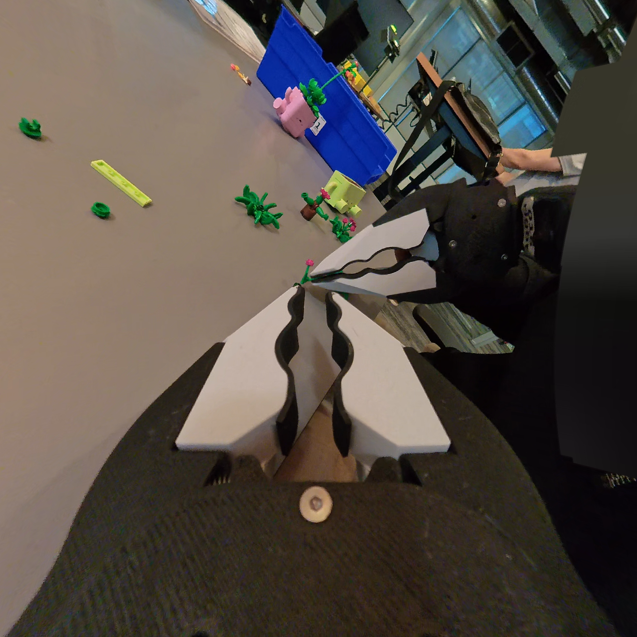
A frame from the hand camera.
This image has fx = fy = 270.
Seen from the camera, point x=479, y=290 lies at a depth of 0.29 m.
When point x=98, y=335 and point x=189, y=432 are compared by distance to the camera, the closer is point x=189, y=432.
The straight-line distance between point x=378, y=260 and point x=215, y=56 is 0.39 m.
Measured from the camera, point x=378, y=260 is 0.45 m away.
